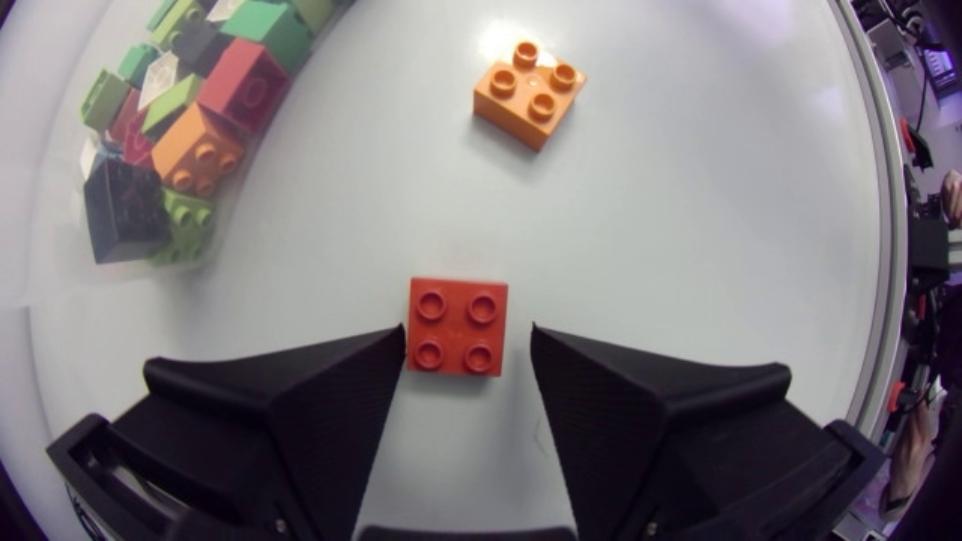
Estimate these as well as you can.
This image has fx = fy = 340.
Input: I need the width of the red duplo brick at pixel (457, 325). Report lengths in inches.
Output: 1.2 inches
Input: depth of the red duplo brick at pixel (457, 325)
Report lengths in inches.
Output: 4.2 inches
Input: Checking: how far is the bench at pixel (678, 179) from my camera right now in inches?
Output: 5.1 inches
